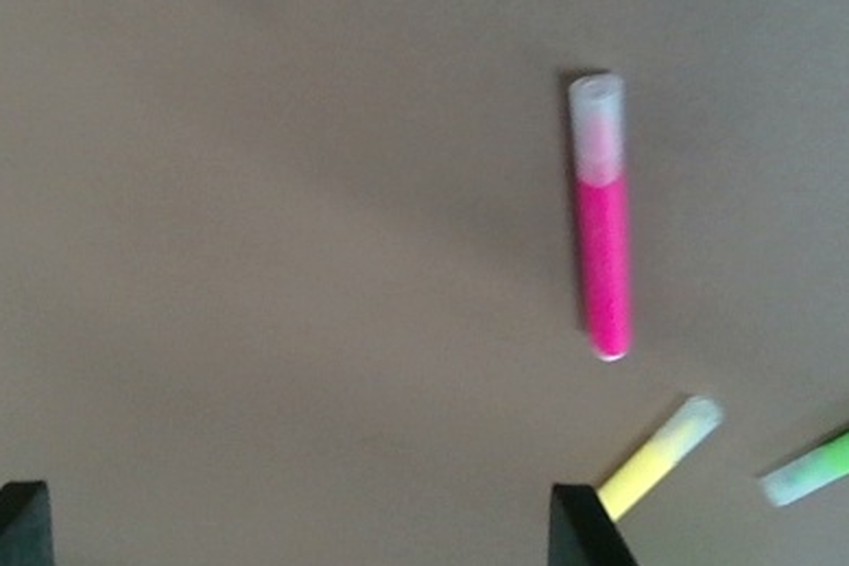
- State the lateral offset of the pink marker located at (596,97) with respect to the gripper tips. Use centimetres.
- Right 8.7 cm.
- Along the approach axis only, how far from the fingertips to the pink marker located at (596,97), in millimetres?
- 110 mm.
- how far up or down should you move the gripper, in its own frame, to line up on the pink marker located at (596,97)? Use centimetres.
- Up 9.0 cm.
